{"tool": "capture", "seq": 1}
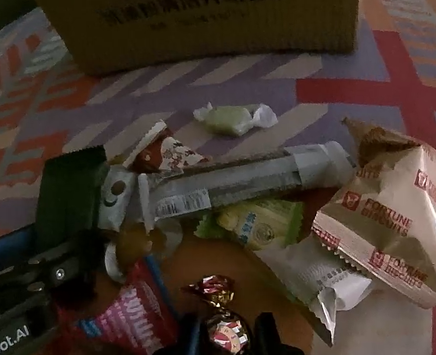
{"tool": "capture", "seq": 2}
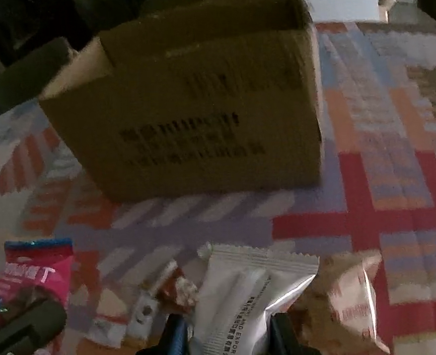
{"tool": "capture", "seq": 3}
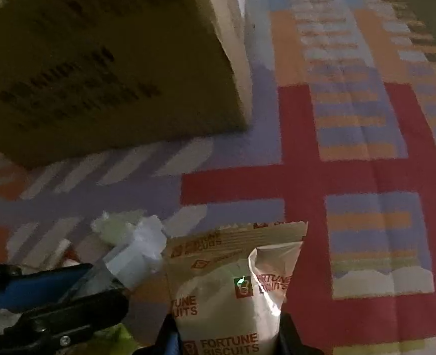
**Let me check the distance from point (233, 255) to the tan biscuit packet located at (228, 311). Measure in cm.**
1.9

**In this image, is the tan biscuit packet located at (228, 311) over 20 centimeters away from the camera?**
no

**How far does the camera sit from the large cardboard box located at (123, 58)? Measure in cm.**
16.2

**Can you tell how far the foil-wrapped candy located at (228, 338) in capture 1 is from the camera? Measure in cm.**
10.6

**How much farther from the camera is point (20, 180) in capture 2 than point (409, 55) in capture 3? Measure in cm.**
24.0

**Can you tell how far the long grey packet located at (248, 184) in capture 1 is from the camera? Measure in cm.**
13.8

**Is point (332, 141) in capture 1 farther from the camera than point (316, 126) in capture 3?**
no

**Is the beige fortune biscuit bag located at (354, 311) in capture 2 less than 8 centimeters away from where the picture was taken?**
no

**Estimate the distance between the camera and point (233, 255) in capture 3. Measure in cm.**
10.4

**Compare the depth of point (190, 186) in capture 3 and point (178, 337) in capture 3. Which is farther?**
point (190, 186) in capture 3

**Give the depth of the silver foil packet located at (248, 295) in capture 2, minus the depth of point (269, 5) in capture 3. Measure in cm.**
-20.3

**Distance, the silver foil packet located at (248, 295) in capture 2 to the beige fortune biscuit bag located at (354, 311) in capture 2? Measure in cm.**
9.6

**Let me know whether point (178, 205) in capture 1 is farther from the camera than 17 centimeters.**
no

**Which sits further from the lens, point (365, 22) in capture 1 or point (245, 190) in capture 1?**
point (365, 22) in capture 1

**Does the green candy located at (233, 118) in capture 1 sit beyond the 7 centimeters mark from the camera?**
yes

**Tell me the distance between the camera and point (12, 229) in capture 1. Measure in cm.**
19.6

